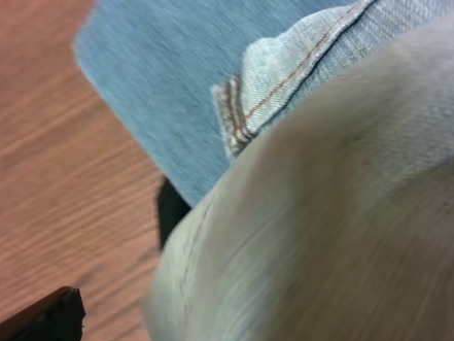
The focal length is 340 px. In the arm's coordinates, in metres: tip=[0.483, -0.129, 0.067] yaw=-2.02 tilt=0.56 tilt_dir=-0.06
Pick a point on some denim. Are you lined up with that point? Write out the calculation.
Denim: pixel (162, 46)
Going straight down, the gripper lands at: (244, 266)
Error right in the picture: about -0.030 m
Error up in the picture: about 0.097 m
Picture right, in the arm's axes = (cos(yaw), sin(yaw)) = (cos(-2.02), sin(-2.02)) = (-0.434, -0.901)
Picture up, in the arm's axes = (-sin(yaw), cos(yaw)) = (0.901, -0.434)
Move = error right * picture right + error up * picture up = -0.030 * (-0.434, -0.901) + 0.097 * (0.901, -0.434) = (0.100, -0.015) m
Target = tip + move = (0.483, -0.129) + (0.100, -0.015) = (0.583, -0.144) m
Length of the move = sqrt(0.100^2 + (-0.015)^2) = 0.101 m
Lined up (within 0.02 m)? 0.101 >= 0.02, so no
